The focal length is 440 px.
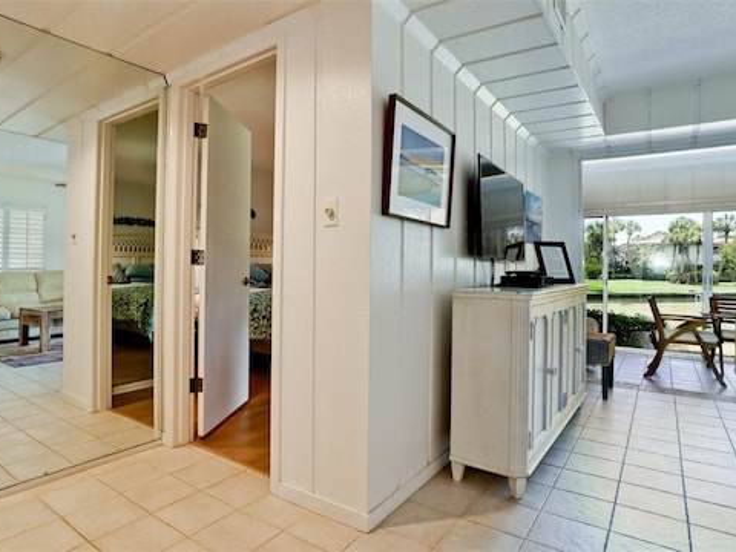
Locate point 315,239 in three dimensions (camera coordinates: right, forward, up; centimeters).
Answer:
(-24, 193, 16)

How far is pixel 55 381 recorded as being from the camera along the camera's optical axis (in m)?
3.75

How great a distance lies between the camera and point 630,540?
1772 mm

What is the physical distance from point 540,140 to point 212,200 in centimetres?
299

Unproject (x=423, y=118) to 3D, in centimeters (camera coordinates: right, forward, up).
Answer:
(26, 211, 75)

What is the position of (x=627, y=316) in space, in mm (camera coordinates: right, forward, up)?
(3365, 5934, -528)

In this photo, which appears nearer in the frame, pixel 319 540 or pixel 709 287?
pixel 319 540

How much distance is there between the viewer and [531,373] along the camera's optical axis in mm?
2101

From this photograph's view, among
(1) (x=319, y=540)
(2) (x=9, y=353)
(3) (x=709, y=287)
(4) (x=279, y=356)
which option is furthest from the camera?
(3) (x=709, y=287)

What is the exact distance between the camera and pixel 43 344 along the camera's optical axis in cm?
477

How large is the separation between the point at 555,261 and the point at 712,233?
3250 millimetres

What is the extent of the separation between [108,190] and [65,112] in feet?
2.23

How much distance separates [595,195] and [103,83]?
557 cm

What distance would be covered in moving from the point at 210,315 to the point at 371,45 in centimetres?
179

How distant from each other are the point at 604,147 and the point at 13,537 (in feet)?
17.2

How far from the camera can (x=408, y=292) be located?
2.07 m

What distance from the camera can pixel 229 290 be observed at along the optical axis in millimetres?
2899

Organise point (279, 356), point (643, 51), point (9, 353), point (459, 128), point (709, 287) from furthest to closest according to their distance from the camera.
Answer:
point (709, 287), point (9, 353), point (643, 51), point (459, 128), point (279, 356)

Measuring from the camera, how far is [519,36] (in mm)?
2159

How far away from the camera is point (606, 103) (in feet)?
14.0

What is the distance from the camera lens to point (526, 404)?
2.07 metres

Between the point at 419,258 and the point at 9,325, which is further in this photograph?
the point at 9,325

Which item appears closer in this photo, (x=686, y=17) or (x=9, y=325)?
(x=686, y=17)
